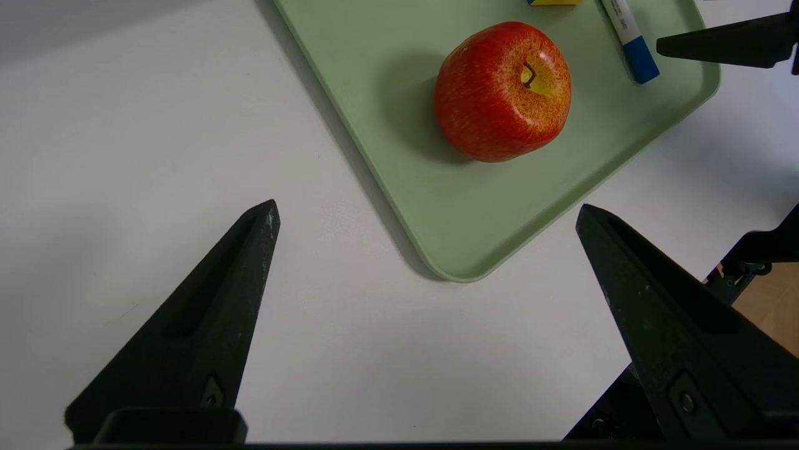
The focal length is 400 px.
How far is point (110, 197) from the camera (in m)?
0.200
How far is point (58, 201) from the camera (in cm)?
19.2
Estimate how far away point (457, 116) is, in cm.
23.1
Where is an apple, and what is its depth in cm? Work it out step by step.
Location: (503, 90)
Edge pixels: (437, 118), (567, 66)
Apparent size = √((567 - 437)² + (118 - 66)²) = 140 px
Physical size ≈ 8.1 cm
Distance from the camera = focal length · physical size / apparent size = 400 · 8.1 / 140 = 23.1 cm
